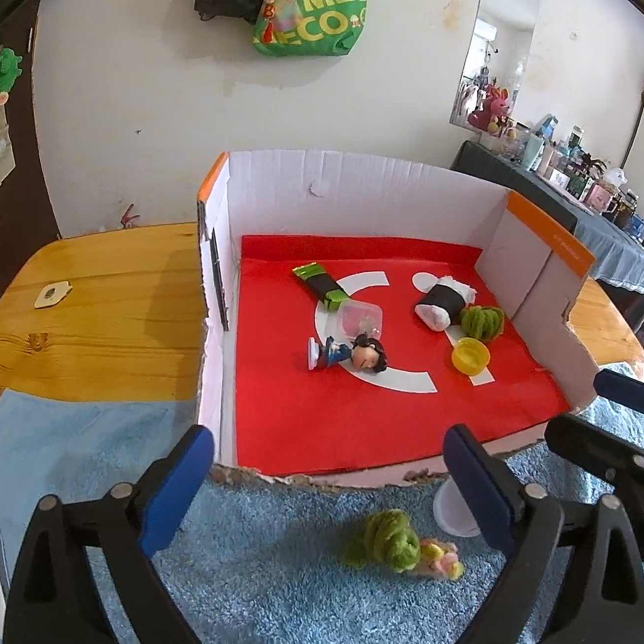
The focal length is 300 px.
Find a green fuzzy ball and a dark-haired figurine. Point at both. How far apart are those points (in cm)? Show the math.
Green fuzzy ball: at (482, 323), depth: about 22.6 cm
Dark-haired figurine: at (367, 354), depth: about 19.6 cm
Offset in the image plane: about 10.3 cm
Depth offset = 22.6 - 19.6 = 3.0 cm
Distance = sqrt(offset in the image plane^2 + depth offset^2) = sqrt(10.3^2 + 3.0^2) = 10.7 cm
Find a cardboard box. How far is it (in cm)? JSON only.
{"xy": [532, 264], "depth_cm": 23.7}
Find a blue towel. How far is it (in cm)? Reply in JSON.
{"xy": [251, 568], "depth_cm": 12.1}
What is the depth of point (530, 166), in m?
0.821
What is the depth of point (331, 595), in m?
0.116
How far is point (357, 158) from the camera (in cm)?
22.1
